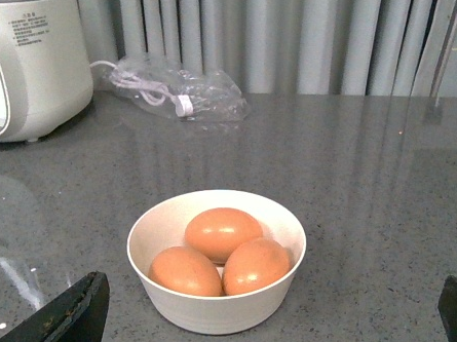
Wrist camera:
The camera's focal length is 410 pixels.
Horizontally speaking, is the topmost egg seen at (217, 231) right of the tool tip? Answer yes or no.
no
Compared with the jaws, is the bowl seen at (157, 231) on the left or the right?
Should be left.
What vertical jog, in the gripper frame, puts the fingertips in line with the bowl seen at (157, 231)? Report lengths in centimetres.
Go 10.1 centimeters down.
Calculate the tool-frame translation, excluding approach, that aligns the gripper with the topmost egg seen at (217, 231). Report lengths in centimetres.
Go 2.1 centimeters left and 9.8 centimeters down.
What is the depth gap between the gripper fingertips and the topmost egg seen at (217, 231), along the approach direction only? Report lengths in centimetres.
It's 16.4 centimeters.
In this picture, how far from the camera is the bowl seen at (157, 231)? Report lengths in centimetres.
About 29.6 centimeters from the camera.
